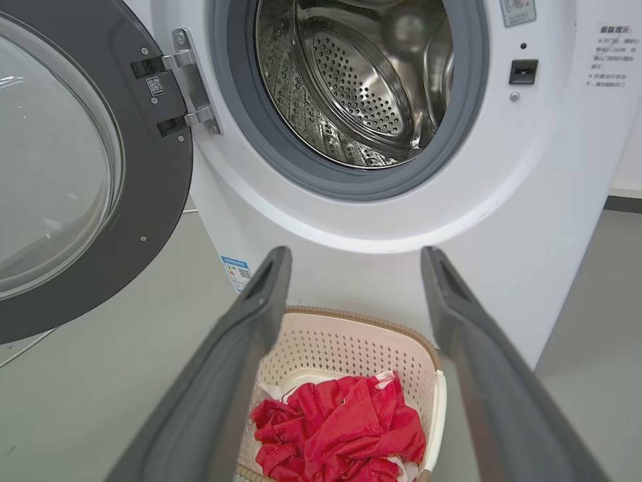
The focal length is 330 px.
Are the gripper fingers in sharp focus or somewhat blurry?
Somewhat blurry

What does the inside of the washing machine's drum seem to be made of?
It seems to be made of shiny perforated metal.

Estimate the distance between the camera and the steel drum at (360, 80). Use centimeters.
around 74.8 cm

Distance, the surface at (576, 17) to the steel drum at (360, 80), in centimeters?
around 55.5 cm

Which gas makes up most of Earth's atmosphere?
Nitrogen makes up most of Earth's atmosphere.

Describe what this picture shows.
Two grey gripper fingers reach toward a beige basket holding red fabric, in front of a white front-loading washing machine with its door open.

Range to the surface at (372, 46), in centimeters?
around 69.6 cm

